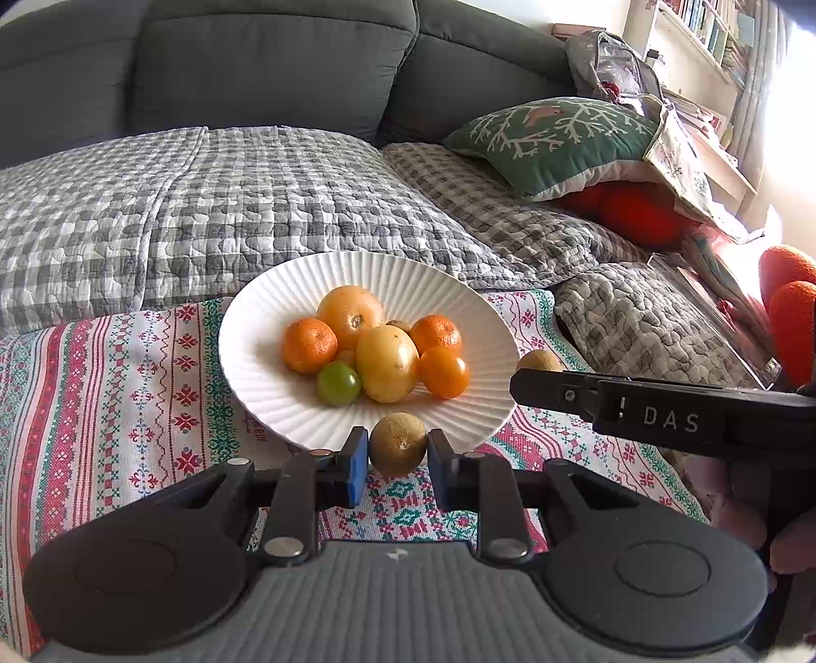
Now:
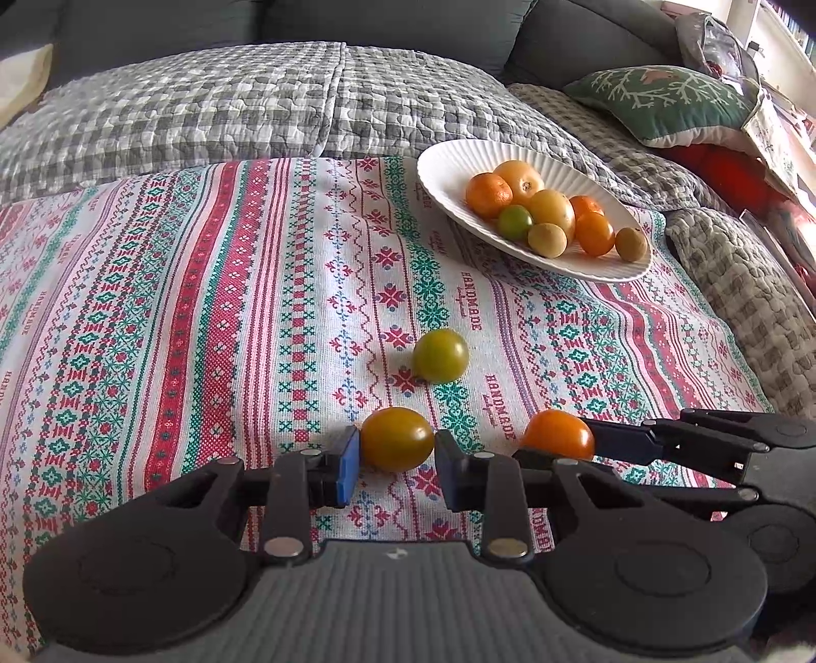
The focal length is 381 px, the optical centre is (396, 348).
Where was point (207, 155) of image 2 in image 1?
[38, 319]
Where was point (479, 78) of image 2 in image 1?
[344, 148]
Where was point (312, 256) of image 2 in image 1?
[118, 467]
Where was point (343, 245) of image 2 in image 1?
[147, 448]
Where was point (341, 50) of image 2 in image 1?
[199, 138]
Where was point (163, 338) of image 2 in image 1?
[16, 562]
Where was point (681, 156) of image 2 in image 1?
[574, 204]
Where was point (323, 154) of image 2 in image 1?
[143, 306]
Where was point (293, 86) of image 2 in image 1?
[112, 221]
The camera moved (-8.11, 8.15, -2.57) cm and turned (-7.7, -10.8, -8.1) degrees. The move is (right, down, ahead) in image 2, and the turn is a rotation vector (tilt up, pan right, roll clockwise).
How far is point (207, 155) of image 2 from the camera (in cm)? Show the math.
In image 1: (38, 319)
Lens distortion: too large to triangulate
Depth by eye ~ 29.0 cm
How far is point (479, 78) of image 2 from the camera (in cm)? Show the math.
In image 1: (344, 148)
Lens distortion: too large to triangulate
Depth by eye ~ 56.3 cm
